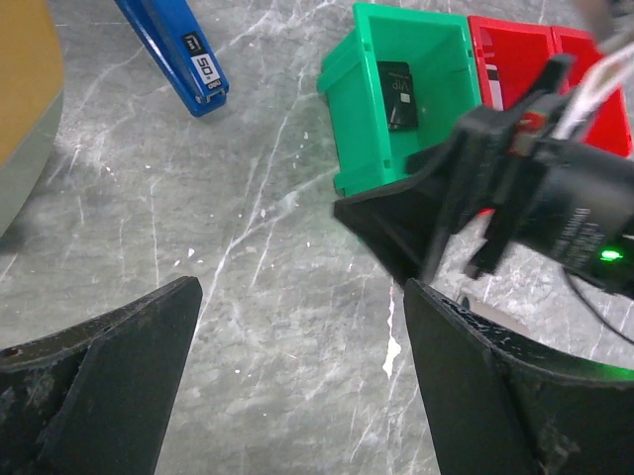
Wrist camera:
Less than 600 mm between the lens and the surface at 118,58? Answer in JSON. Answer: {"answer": true}
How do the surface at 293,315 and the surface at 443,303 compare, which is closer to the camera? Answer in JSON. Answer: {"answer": "surface at 443,303"}
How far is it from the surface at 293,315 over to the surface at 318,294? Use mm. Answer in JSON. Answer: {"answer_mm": 29}
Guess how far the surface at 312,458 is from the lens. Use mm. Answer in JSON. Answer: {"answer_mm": 335}
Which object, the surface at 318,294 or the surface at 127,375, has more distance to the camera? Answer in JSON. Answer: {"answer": "surface at 318,294"}
